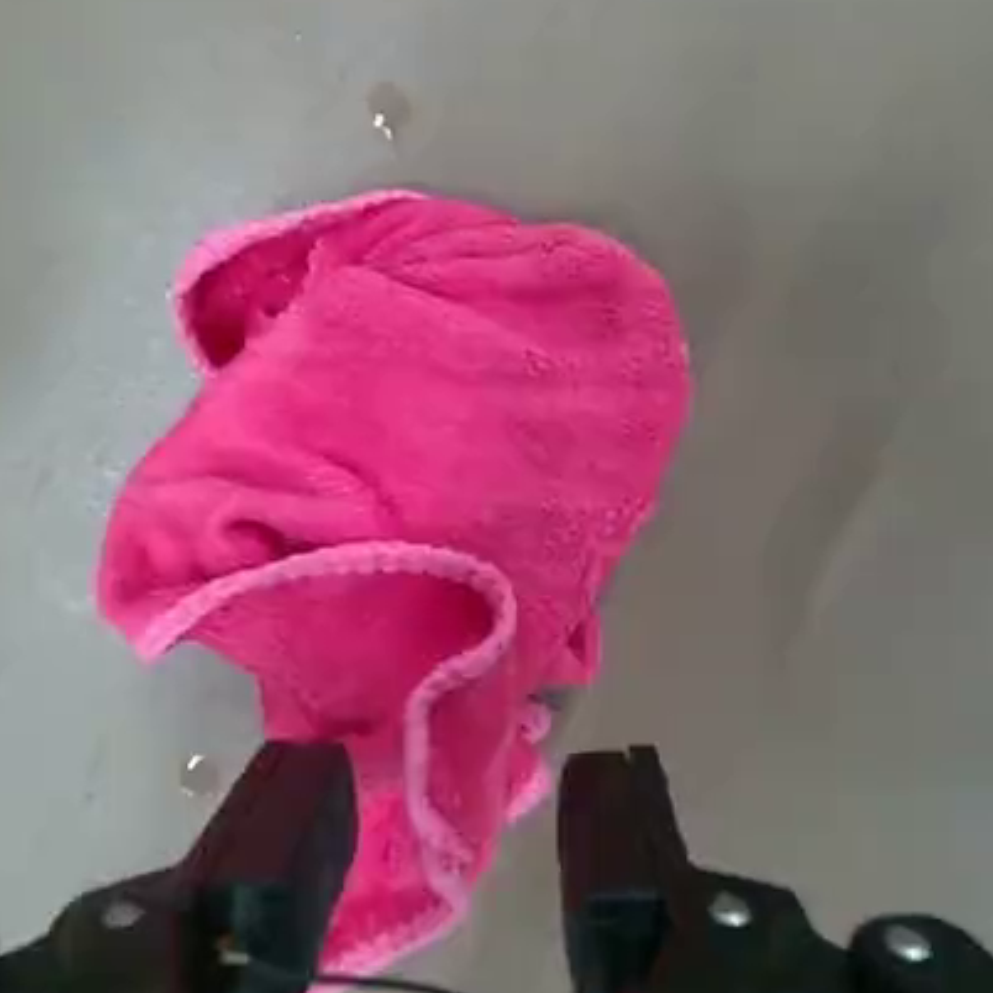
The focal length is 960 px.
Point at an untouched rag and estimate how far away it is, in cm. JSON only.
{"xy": [386, 512], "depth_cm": 17.2}
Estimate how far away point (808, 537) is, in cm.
21.6
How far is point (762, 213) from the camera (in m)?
0.200
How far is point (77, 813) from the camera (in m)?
0.216
